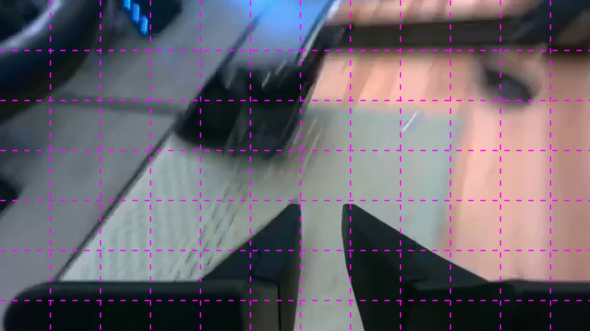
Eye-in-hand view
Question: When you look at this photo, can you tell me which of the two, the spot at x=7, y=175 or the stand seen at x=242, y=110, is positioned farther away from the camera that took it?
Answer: spot at x=7, y=175

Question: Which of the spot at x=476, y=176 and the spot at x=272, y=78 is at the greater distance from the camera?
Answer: spot at x=476, y=176

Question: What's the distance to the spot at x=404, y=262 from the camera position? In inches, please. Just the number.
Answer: 2.6

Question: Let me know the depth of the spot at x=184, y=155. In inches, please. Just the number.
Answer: 10.3

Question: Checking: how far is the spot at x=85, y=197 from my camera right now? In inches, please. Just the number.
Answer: 70.6

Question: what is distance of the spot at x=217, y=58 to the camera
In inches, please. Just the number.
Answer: 92.5

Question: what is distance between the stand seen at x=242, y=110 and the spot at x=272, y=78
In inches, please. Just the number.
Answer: 1.3

